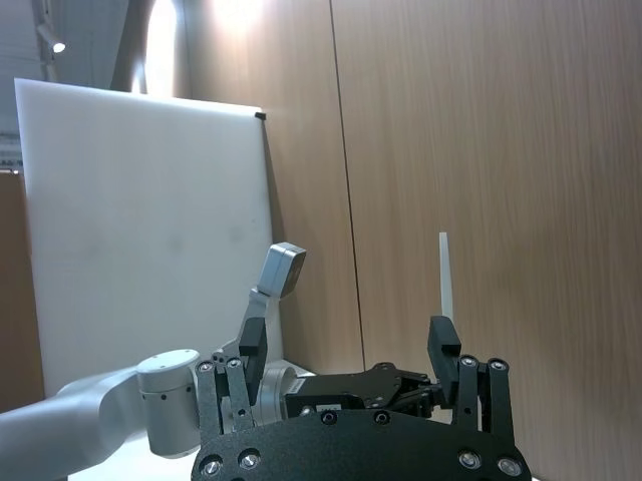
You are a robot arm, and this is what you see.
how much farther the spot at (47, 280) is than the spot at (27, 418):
47.6 cm
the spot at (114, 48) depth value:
306.2 cm
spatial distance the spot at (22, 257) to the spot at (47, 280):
6.6 cm
